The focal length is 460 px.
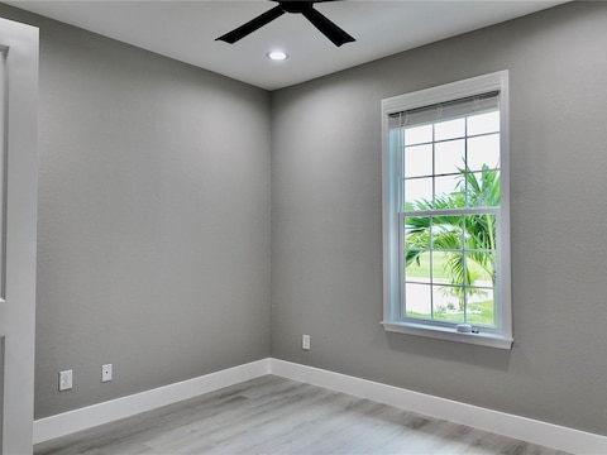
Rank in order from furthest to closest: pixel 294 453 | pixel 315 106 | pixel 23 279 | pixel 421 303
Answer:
pixel 315 106
pixel 421 303
pixel 294 453
pixel 23 279

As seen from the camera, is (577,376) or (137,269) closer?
(577,376)

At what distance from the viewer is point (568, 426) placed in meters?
2.58

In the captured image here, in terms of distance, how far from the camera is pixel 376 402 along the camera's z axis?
137 inches

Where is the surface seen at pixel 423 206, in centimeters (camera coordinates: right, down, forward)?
(89, -16, 337)

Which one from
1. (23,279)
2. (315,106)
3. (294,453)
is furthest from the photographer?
(315,106)

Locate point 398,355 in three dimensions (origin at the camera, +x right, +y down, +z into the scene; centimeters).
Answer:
(72, 97, 341)

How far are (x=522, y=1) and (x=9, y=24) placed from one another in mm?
2730

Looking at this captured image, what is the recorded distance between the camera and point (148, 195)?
3491mm

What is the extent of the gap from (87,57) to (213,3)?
101 centimetres

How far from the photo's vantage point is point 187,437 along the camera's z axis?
9.59 ft

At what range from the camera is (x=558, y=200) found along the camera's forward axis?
8.75 feet

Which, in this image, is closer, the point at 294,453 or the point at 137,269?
the point at 294,453

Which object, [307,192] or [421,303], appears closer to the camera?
[421,303]

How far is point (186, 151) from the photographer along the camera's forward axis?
3.74 metres

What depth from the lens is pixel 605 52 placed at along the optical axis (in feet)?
8.24

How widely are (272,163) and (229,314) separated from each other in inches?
56.8

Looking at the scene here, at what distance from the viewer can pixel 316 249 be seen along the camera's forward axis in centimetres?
398

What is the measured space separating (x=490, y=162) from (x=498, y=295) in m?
0.89

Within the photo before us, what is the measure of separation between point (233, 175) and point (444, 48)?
200 centimetres

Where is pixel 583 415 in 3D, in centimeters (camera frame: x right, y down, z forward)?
(160, 107, 252)

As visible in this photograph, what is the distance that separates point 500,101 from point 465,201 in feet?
2.26

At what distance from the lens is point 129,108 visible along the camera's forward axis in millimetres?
3400
